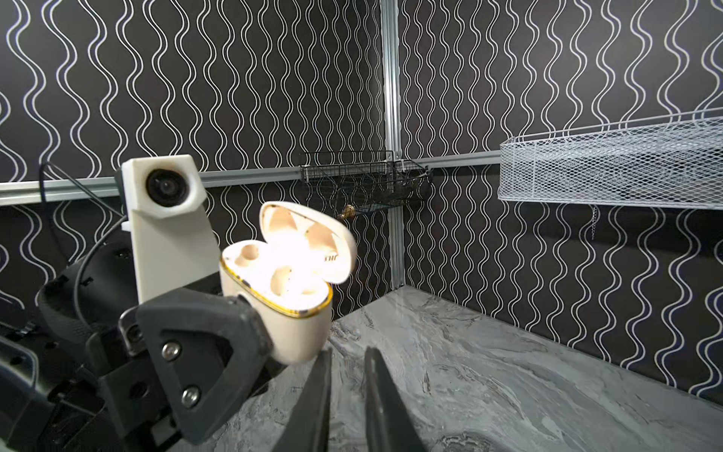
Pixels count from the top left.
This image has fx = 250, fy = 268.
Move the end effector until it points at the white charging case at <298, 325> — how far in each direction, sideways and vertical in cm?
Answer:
left by 1.6 cm / up by 2.2 cm
